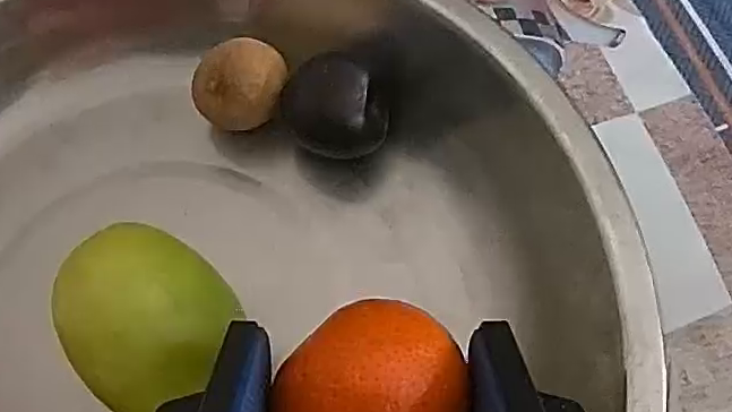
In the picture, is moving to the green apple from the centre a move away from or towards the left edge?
towards
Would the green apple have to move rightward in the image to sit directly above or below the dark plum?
yes
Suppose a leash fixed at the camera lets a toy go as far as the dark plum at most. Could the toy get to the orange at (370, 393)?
yes
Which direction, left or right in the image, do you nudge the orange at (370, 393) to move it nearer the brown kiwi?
left
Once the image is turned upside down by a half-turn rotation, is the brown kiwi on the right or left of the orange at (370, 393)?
right
